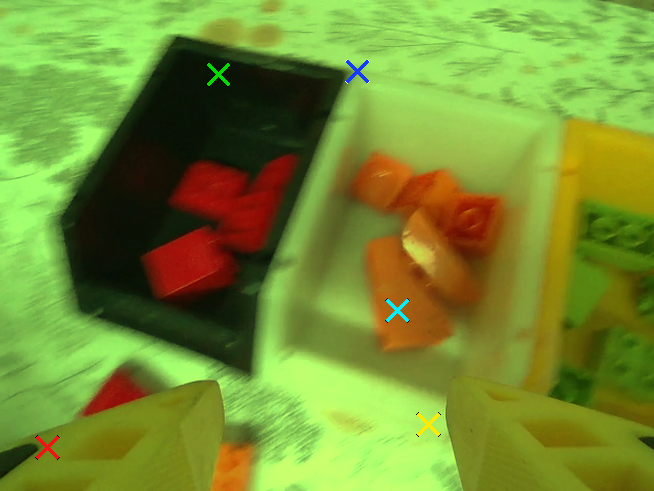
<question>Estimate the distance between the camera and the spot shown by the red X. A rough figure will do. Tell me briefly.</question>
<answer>Maybe 6 cm.</answer>
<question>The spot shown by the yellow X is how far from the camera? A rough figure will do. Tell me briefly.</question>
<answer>Estimated at 20 cm.</answer>
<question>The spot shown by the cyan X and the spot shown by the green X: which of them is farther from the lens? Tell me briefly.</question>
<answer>I think the spot shown by the green X.</answer>
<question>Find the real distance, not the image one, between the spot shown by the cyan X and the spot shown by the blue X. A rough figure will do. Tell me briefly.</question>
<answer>Somewhere around 14 cm.</answer>
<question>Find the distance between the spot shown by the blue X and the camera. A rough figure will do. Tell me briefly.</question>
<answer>Looks like 23 cm.</answer>
